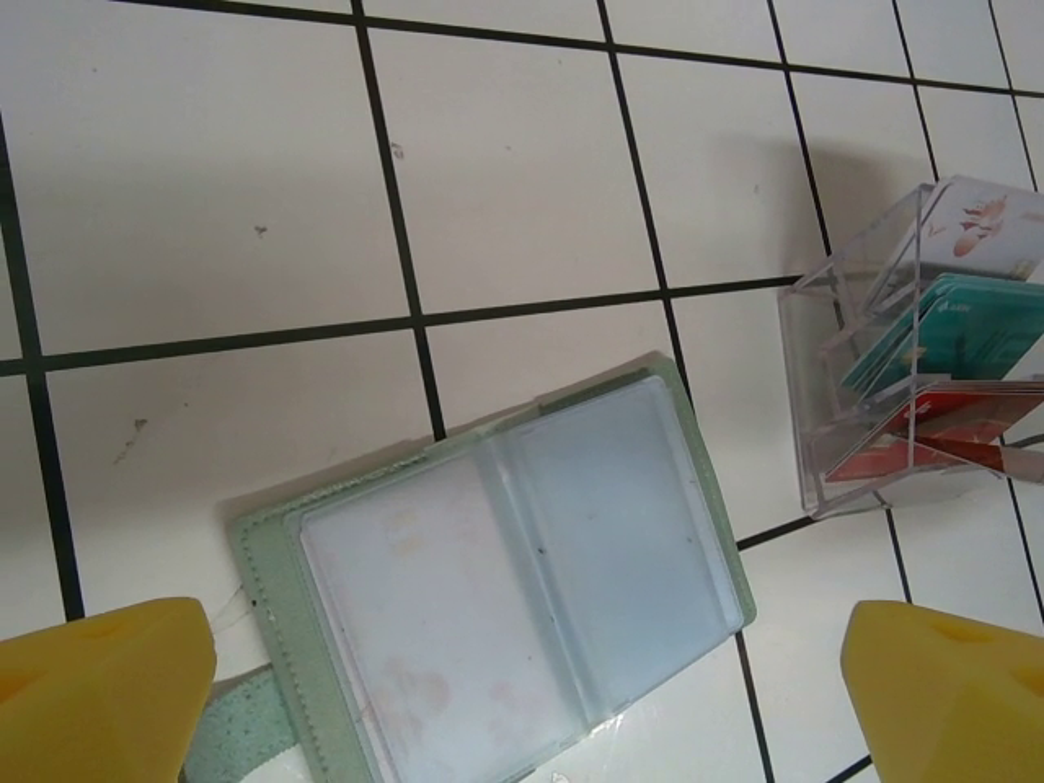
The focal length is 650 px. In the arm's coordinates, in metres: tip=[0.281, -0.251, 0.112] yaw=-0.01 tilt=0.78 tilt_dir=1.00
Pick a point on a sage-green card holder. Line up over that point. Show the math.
Sage-green card holder: at (468, 602)
Going straight down, the gripper lands at: (362, 574)
Offset right in the image: about 0.032 m
Offset up in the image: about -0.010 m
Image right, in the arm's axes = (cos(yaw), sin(yaw)) = (cos(-0.01), sin(-0.01)) = (1.000, -0.010)
Image up, in the arm's axes = (-sin(yaw), cos(yaw)) = (0.010, 1.000)
Move = offset right * image right + offset up * image up = 0.032 * (1.000, -0.010) + (-0.010) * (0.010, 1.000) = (0.032, -0.010) m
New position = tip + move = (0.281, -0.251) + (0.032, -0.010) = (0.313, -0.261) m
Distance to move = sqrt(0.032^2 + (-0.010)^2) = 0.034 m
Lined up before the move (within 0.02 m)? 0.034 >= 0.02, so no
